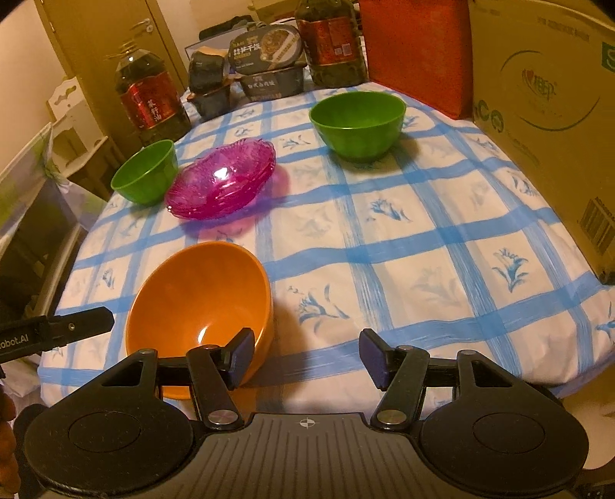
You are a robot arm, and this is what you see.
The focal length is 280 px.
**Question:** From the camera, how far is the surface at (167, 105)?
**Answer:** Estimated at 24.4 inches.

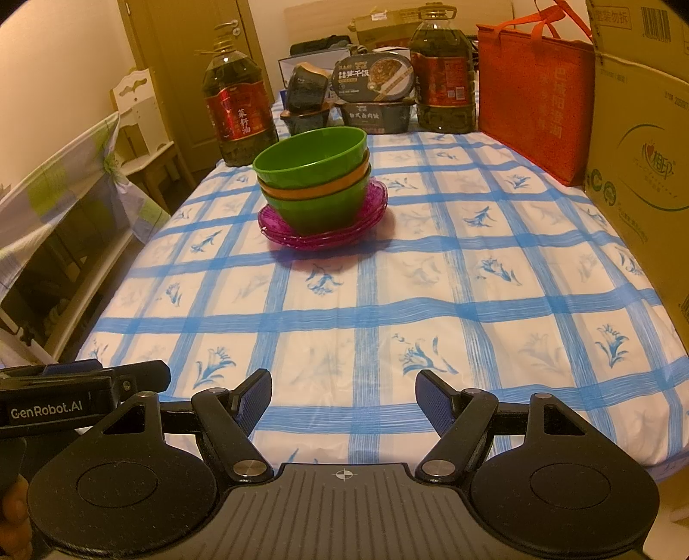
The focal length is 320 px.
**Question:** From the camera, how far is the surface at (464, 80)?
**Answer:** Estimated at 23.3 inches.

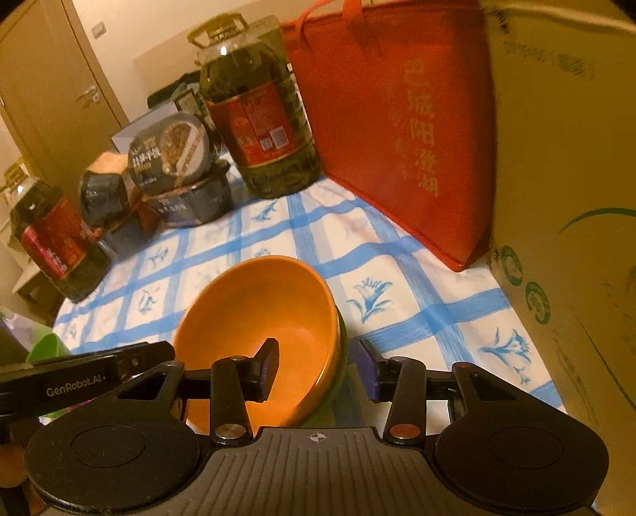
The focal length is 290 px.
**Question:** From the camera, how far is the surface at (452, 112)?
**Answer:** Estimated at 7.6 inches.

